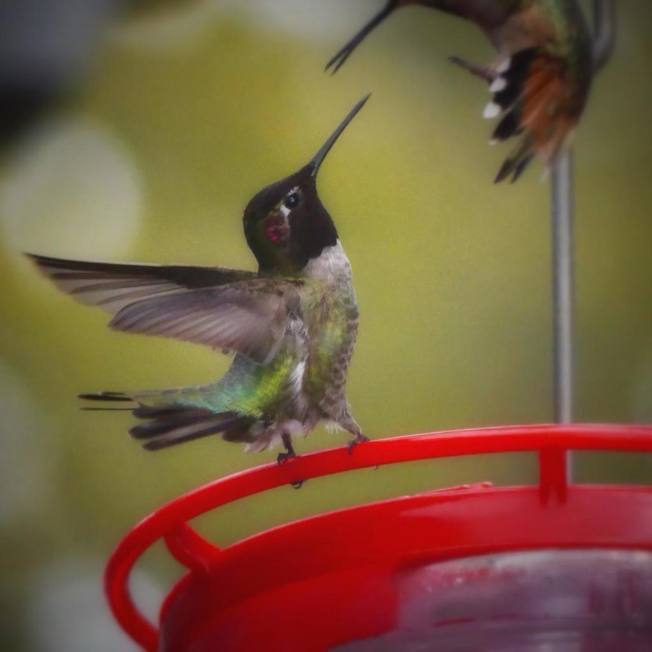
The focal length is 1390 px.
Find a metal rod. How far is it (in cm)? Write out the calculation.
Location: (562, 286)
Endpoints: (564, 155), (564, 421)
Size in pixels = 421 - 155 = 266 px
True size ≈ 5.4 cm
Distance = focal length · true size / size in pixels = 1390 · 5.4 / 266 = 28.2 cm
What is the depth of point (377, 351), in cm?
31.4
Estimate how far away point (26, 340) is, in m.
0.32
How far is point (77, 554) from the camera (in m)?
0.33
